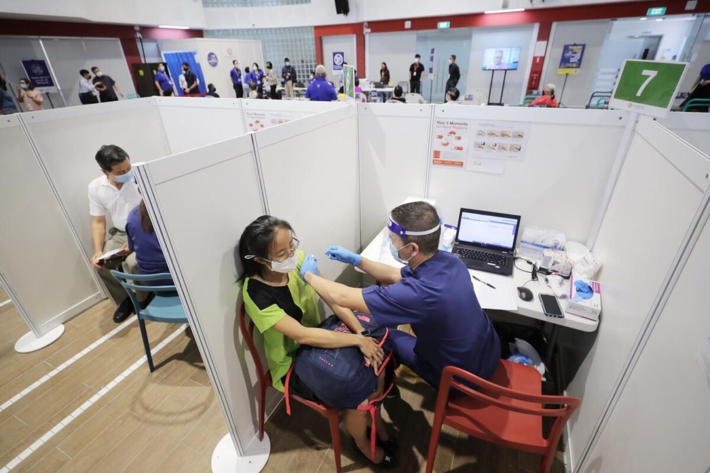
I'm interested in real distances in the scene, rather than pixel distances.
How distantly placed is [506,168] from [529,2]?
25.8 feet

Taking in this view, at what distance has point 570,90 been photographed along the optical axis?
8.20 metres

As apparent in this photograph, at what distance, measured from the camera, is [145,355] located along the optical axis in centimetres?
244

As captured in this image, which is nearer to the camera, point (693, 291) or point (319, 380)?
point (693, 291)

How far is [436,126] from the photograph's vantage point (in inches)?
89.3

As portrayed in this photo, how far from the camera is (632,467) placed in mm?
1049

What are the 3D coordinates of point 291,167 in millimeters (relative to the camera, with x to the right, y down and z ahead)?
(-347, -383, 1791)

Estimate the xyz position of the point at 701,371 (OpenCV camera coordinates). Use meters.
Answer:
(0.84, 0.33, 0.79)

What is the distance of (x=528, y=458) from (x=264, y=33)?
42.2ft

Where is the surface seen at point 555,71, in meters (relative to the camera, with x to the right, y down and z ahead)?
(4.97, -4.08, 8.05)

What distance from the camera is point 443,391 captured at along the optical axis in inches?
50.6

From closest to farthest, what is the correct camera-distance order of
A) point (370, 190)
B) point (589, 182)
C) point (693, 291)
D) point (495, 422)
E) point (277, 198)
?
1. point (693, 291)
2. point (495, 422)
3. point (277, 198)
4. point (589, 182)
5. point (370, 190)

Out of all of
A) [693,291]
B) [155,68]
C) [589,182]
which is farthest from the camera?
[155,68]

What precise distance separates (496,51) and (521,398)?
9.60 meters

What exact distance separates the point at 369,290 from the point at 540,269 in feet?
4.03

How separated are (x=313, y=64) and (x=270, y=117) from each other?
9.47 m

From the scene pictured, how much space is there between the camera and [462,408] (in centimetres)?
141

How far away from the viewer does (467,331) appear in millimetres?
1370

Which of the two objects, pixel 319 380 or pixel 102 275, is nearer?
pixel 319 380

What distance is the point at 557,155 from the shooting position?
2.03 meters

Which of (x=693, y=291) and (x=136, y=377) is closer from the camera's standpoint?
(x=693, y=291)

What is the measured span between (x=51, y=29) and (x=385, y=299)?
32.4ft

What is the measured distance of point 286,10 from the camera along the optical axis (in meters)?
9.94
